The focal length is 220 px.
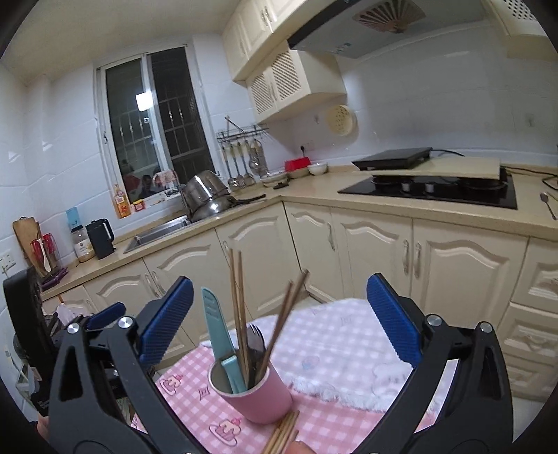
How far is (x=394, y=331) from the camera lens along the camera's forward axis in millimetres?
77

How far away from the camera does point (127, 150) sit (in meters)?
1.321

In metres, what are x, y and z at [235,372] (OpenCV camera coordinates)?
(-0.060, 0.208, 0.224)

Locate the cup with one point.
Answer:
(251, 388)

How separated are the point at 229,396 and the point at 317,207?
0.916 m

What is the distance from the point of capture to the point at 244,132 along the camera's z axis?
1.684 meters

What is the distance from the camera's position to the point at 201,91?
1.490 metres

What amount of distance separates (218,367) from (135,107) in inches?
73.62

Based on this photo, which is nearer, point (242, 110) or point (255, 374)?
point (255, 374)

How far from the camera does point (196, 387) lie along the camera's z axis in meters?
0.269

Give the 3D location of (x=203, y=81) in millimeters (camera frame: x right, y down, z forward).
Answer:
(-647, -1109, 1454)

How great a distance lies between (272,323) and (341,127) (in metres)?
1.334

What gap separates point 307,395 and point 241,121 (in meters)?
1.815

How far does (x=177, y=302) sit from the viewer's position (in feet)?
0.296

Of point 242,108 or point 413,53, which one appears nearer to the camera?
point 413,53

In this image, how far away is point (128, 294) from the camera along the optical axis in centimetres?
87.9

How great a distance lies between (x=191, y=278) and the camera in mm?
1058

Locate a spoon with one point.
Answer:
(545, 200)

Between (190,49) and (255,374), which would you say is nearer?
(255,374)
